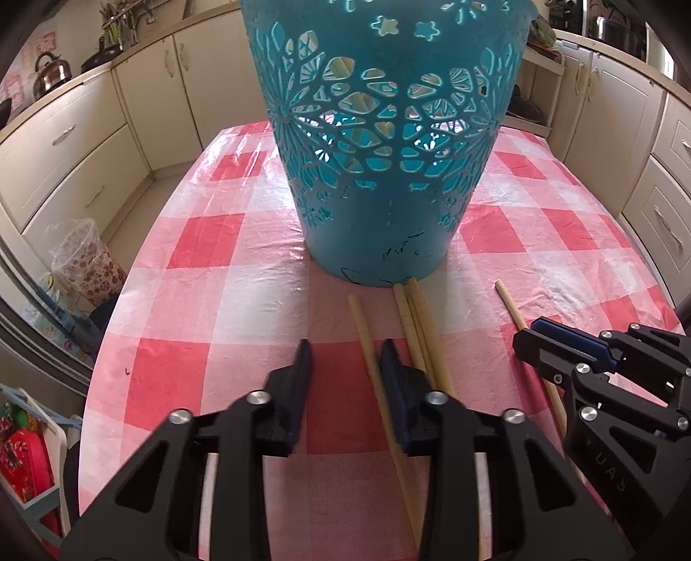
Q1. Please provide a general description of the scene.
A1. The photo shows a kitchen with a table covered by a checked cloth, on which a container with a cut-out pattern stands. Several thin wooden sticks lie in front of the container, and black gripper parts extend into the foreground. Light-coloured cabinets and worktops line the room behind the table.

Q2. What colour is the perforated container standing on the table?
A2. The perforated container is teal.

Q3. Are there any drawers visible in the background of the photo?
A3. Yes, drawers with metal handles are visible in the background.

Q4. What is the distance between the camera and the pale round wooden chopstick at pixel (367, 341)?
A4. approximately 0.133 meters

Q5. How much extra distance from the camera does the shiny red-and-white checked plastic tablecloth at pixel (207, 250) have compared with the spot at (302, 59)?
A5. approximately 0.114 meters

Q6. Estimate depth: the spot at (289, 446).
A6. approximately 0.063 meters

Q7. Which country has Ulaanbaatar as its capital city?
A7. Mongolia

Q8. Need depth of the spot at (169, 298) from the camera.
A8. approximately 0.149 meters

